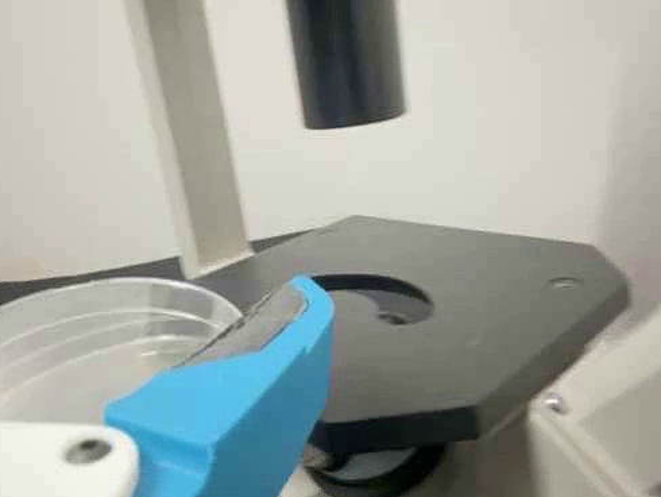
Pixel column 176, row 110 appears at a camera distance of 32.4 cm.
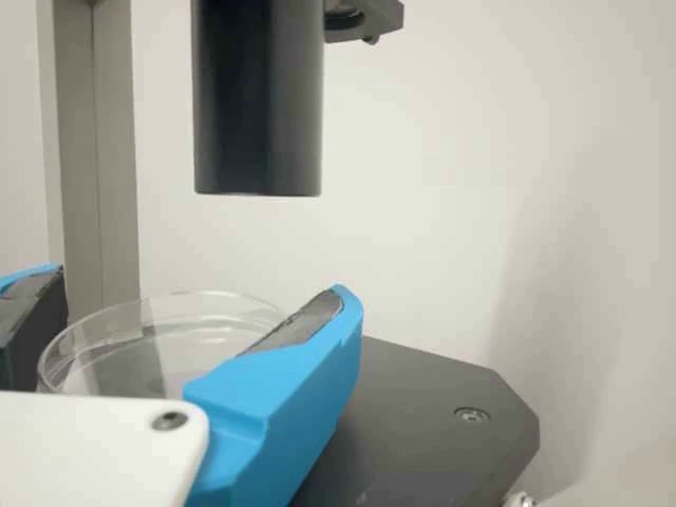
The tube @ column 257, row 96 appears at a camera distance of 12.6 cm.
